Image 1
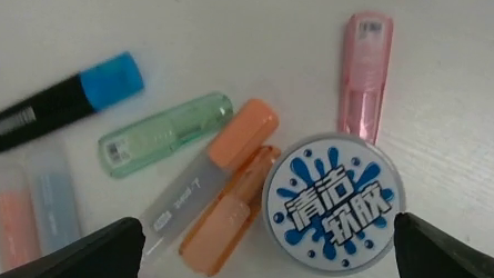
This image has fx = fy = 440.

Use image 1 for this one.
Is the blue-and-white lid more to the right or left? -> Right.
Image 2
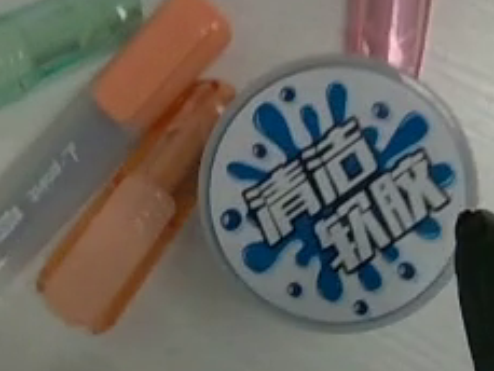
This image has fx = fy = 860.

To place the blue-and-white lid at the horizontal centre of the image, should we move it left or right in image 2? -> Left.
